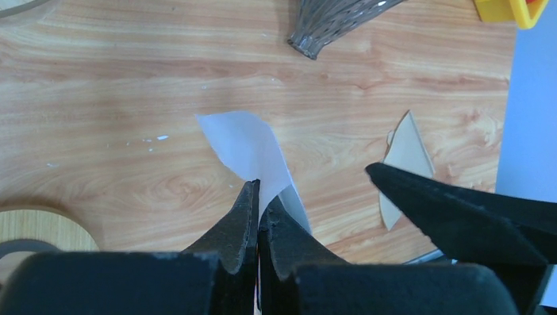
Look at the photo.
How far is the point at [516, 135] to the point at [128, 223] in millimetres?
676
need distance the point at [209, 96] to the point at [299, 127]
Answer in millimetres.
103
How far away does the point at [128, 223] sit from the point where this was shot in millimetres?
268
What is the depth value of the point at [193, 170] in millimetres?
292
